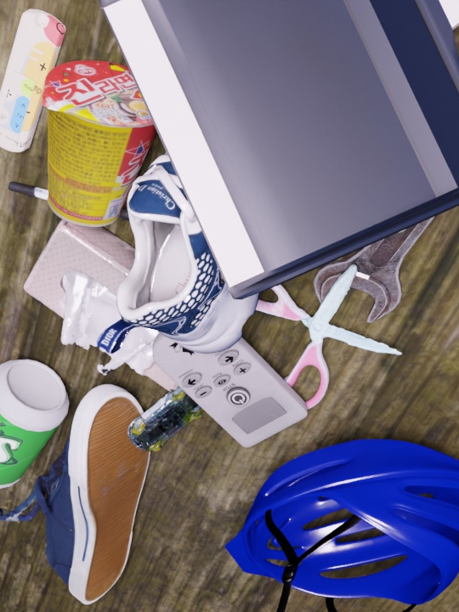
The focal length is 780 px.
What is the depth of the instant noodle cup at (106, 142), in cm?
65.2
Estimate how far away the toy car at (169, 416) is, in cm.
77.8
